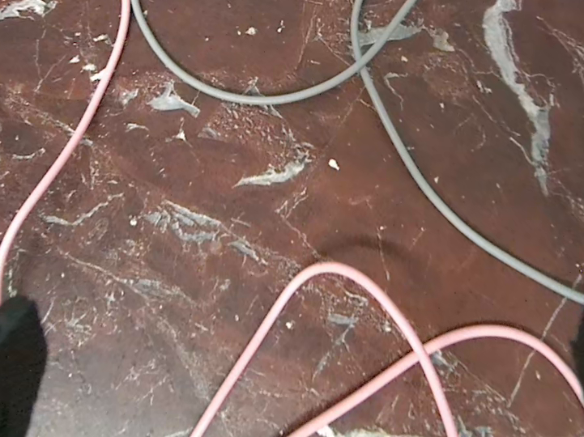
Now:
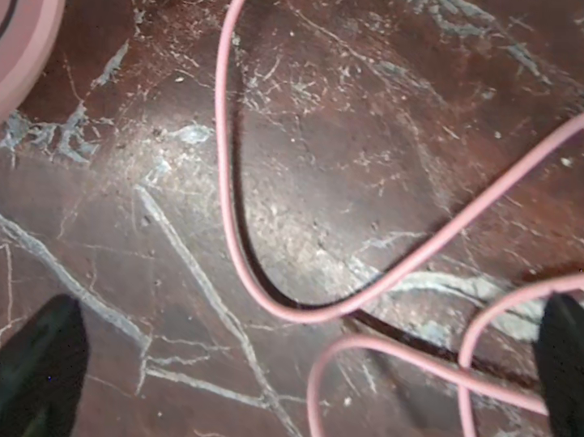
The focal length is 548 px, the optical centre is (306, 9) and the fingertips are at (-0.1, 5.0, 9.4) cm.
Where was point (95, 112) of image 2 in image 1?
out of view
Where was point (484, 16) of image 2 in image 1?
[213, 222]
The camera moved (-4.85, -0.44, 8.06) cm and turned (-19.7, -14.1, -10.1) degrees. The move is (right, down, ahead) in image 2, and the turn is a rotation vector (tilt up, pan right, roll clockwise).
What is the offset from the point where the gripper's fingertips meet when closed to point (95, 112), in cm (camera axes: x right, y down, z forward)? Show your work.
In image 1: out of view, so can't triangulate
Depth by eye ≈ 23.0 cm
Right of the camera ≈ -8.8 cm
Down from the camera ≈ 4.1 cm
Offset = (right, down, depth) − fingertips = (-8.8, 4.1, 23.0) − (-0.1, 5.0, 9.4) = (-8.7, -0.9, 13.6) cm
Between the fingers? no
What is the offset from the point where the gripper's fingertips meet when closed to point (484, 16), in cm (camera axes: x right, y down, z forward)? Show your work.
In image 1: (213, 222)
Lens distortion: small
Without the rotation = (213, 222) rotated by (19.7, 14.1, 10.1) degrees = (334, 16)
Parallax in x = 334 − 484 = -150 px
Pixels from centre = 334 − 306 = 28 px
Depth = (focal length × move right − pixels from centre × move ahead) ÷ parallax = (548 × (-4.85) − 28 × 8.06) ÷ (-150) = (-2657.8 − 225.68) ÷ (-150) = -2883.48 ÷ (-150) = 19.2 cm
Right of the camera = (x − centre x) × depth ÷ focal length = (484 − 306) × 19.2 ÷ 548 = 6.2 cm
Down from the camera = (y − centre y) × depth ÷ focal length = (16 − 9) × 19.2 ÷ 548 = 0.2 cm
Offset = (right, down, depth) − fingertips = (6.2, 0.2, 19.2) − (-0.1, 5.0, 9.4) = (6.3, -4.8, 9.8) cm
Between the fingers? no
